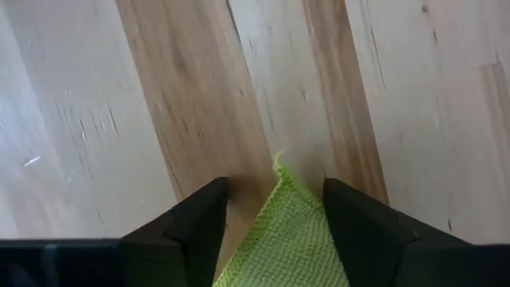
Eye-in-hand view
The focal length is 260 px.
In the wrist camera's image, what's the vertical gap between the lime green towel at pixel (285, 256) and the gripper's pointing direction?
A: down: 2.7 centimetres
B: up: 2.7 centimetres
A
